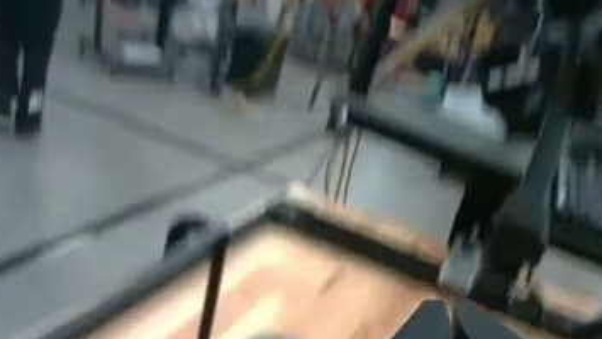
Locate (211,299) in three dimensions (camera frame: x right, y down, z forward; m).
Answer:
(-0.096, 0.143, 0.615)

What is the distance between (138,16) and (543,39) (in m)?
4.207

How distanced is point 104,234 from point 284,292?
6.212 ft

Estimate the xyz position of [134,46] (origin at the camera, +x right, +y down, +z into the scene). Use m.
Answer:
(-1.168, -0.872, 4.367)

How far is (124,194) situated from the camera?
106.49 inches

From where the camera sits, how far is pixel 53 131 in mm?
3187

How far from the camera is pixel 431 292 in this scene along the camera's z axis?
0.719 m

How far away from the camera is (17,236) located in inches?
89.07

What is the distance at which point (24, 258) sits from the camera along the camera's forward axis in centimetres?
214.8

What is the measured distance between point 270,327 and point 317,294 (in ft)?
0.312

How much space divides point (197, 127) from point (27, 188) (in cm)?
123.4

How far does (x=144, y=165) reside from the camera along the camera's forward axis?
3.028 metres

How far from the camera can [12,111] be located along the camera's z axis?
10.550ft

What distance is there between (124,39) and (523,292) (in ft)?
13.384

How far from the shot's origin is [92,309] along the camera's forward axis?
56.7cm

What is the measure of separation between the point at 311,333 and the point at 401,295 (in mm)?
158

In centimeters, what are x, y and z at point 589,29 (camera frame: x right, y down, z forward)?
(22.7, -11.2, 41.4)

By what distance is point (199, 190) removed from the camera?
9.436 ft
